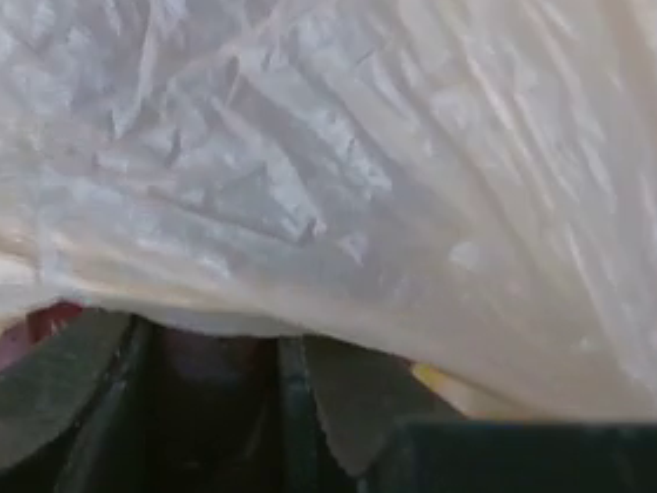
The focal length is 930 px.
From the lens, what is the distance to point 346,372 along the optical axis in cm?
9.2

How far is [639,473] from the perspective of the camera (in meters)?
0.04

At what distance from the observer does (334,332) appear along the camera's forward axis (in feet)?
0.36

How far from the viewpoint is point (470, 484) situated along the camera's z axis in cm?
3.4

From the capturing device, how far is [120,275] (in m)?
0.11

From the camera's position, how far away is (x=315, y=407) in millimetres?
84

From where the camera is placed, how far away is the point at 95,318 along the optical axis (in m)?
0.11

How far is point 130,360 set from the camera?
0.10m

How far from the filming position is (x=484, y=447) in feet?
0.12
